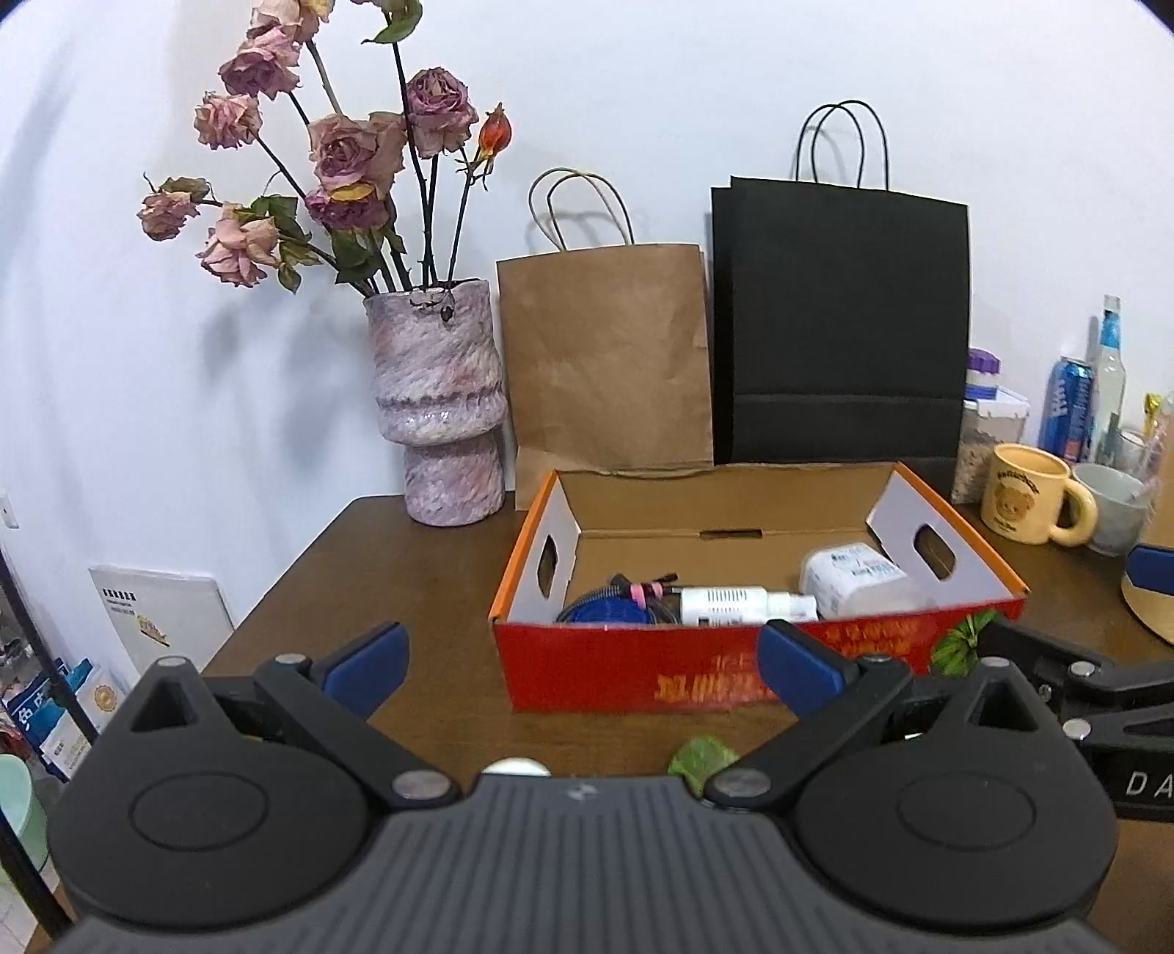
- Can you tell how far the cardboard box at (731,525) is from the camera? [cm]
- 50.3 cm or so.
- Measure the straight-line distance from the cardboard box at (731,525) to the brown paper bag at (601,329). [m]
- I get 0.227 m.
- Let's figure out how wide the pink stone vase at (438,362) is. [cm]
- Probably around 12.7 cm.
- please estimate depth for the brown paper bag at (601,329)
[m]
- 0.523 m.
